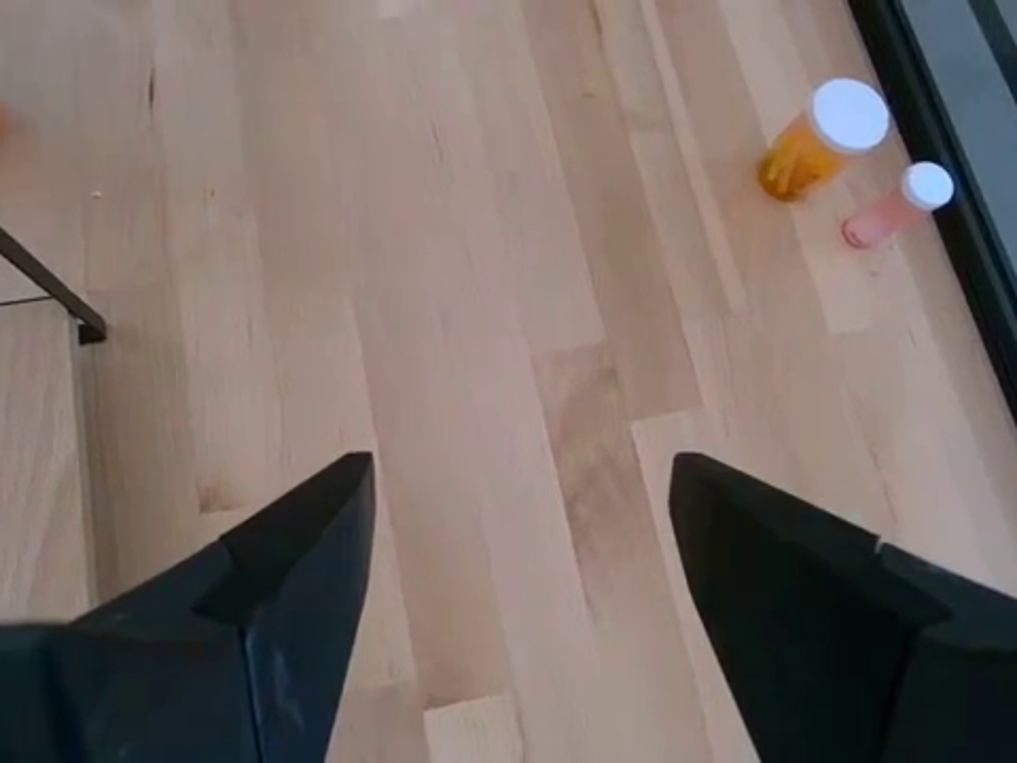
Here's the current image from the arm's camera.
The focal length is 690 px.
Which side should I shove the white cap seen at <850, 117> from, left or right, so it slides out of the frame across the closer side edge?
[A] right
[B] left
B
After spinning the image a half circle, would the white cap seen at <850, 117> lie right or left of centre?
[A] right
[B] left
B
